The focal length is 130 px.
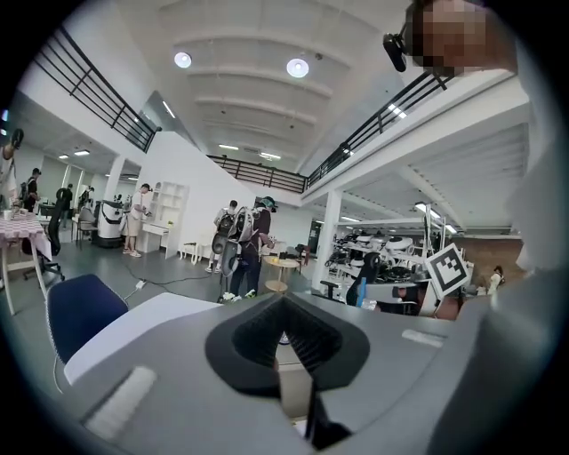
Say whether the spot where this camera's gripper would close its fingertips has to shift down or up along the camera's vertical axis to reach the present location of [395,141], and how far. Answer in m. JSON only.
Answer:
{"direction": "up", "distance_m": 1.207}

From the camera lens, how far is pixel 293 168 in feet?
28.26

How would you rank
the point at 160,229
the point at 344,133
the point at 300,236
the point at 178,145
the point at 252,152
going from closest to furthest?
the point at 160,229, the point at 178,145, the point at 344,133, the point at 300,236, the point at 252,152

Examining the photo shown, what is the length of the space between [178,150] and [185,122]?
2812 mm

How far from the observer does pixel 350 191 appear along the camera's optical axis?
3412 mm

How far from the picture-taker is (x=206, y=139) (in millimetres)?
6213

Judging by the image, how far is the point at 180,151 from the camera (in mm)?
2961

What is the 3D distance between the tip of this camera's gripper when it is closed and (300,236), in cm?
615.4

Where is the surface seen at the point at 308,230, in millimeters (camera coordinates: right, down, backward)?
(1131, 181, -6287)

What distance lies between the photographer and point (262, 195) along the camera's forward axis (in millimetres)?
5043

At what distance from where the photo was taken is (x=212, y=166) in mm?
3271

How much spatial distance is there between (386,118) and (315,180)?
3.20m

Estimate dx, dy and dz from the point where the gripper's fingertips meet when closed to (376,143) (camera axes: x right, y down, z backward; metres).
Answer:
(1.354, -1.285, -1.453)

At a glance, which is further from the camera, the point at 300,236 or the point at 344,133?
the point at 300,236

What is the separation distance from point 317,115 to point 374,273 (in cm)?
627.8

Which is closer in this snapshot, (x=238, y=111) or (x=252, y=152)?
(x=238, y=111)

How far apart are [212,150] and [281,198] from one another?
610.5 centimetres

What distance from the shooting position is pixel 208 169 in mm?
3234

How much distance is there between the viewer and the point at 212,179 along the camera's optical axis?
3.28 m

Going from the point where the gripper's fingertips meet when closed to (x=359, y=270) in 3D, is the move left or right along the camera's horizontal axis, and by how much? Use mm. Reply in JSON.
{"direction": "right", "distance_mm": 1242}

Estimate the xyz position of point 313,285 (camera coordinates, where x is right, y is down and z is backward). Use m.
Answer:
(0.693, 1.401, -2.997)

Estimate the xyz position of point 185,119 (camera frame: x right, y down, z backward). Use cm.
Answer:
(-418.1, -455.7, -399.2)

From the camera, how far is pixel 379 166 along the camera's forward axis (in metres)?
1.62

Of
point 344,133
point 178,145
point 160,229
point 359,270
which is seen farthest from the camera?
point 344,133

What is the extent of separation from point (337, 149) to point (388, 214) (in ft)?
9.25

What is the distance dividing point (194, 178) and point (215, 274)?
8.457 ft

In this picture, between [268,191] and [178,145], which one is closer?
[178,145]
